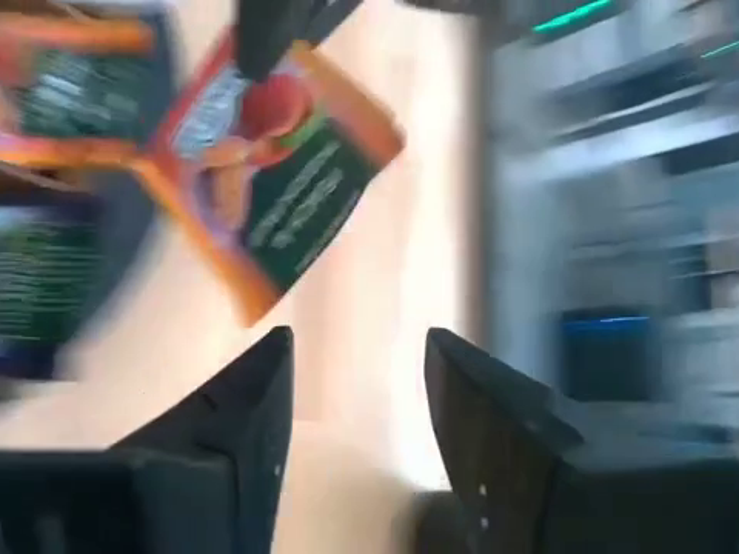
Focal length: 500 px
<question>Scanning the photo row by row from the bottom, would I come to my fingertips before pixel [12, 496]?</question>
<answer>No.</answer>
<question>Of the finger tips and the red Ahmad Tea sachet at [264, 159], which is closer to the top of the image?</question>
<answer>The red Ahmad Tea sachet at [264, 159] is closer to the top edge than the finger tips.</answer>
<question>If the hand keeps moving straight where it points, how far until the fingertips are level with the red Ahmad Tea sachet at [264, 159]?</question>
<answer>Along the gripper's pointing direction, the red Ahmad Tea sachet at [264, 159] lies ahead of the fingertips by 42 mm.</answer>
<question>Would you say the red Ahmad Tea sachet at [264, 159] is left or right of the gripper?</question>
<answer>The red Ahmad Tea sachet at [264, 159] is positioned to the gripper's left.</answer>
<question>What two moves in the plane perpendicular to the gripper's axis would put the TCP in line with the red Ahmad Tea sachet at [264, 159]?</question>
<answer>The sideways and vertical offset from the gripper's axis to the red Ahmad Tea sachet at [264, 159] is 25 mm left and 37 mm up.</answer>
